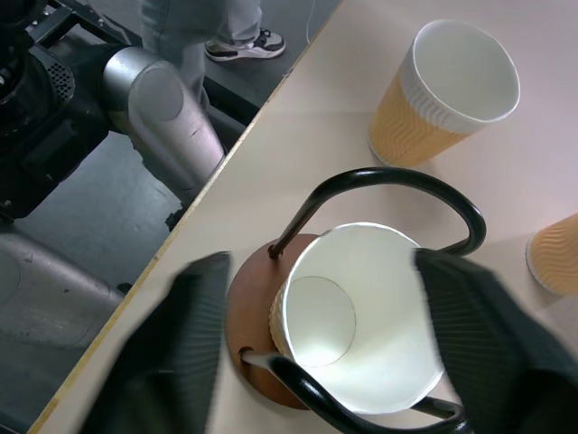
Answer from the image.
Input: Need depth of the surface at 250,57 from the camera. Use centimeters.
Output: About 119.3cm
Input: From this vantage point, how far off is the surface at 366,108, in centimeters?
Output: About 29.7cm
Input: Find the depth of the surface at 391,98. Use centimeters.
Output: About 24.0cm
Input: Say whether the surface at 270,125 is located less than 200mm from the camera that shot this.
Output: No
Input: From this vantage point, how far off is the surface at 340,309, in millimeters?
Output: About 237mm
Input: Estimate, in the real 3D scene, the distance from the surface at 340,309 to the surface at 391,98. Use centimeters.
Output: About 14.7cm
